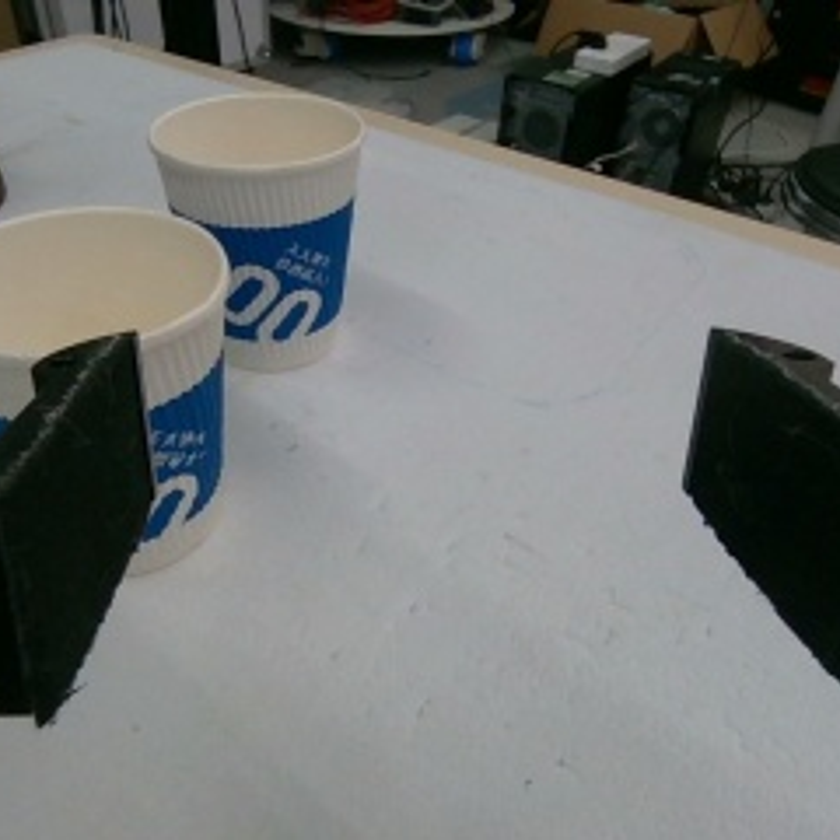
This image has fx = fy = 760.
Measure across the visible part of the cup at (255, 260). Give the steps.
Physical size ≈ 11.0 cm
Edge pixels: (255, 96), (255, 369)
Apparent size = 369 - 96 = 273 px
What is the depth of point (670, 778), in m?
0.190
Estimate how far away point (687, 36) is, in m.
2.143
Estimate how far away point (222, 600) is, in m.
0.230
